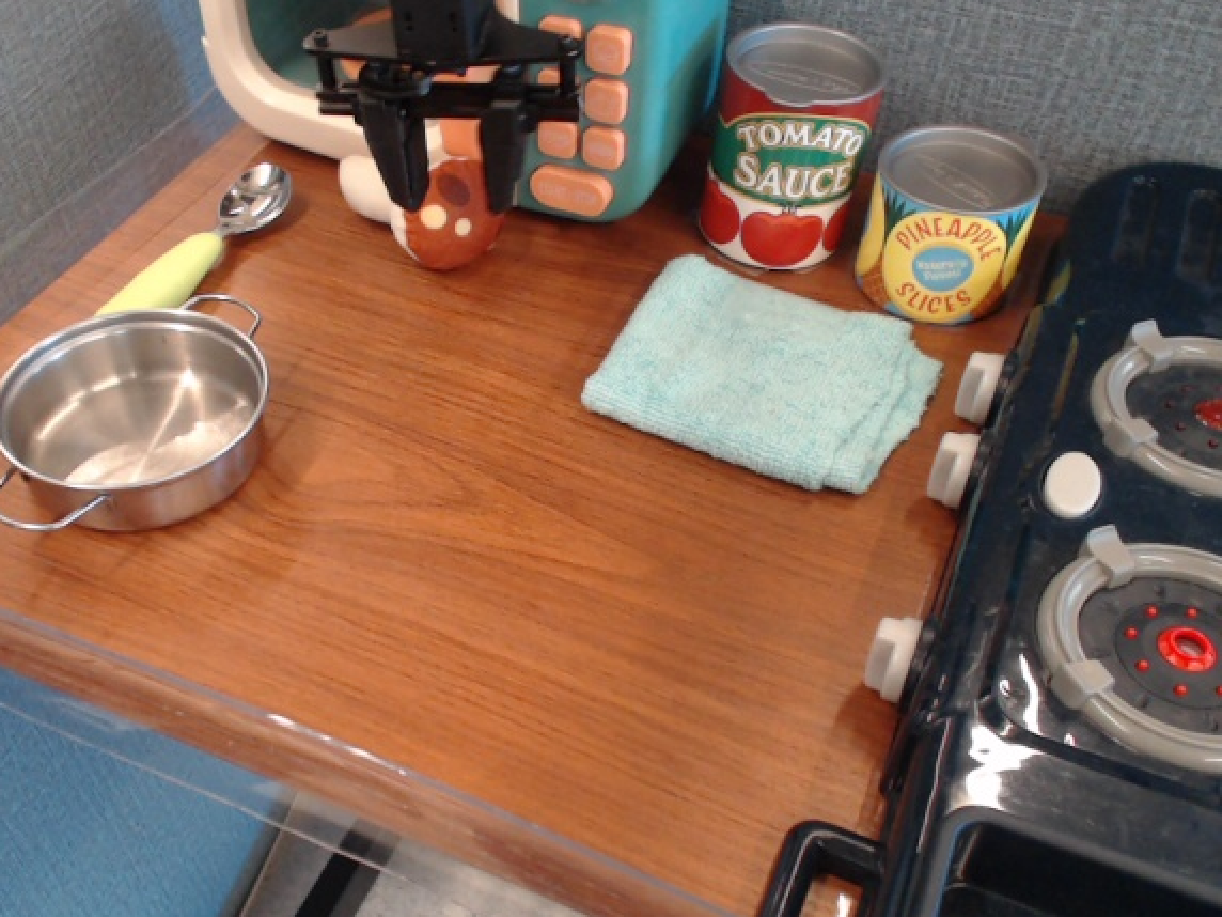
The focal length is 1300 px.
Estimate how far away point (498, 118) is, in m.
0.473
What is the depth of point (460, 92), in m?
0.480
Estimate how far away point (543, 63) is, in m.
0.460
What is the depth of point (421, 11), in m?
0.447
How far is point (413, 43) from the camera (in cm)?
45.7
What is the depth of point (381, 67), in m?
0.481
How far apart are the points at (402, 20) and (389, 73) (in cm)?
3.3
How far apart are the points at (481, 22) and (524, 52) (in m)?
0.018
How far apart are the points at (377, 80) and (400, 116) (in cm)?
1.5
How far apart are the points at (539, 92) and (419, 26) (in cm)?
5.1
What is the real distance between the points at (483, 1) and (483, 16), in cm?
0.5
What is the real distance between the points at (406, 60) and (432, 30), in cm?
1.6
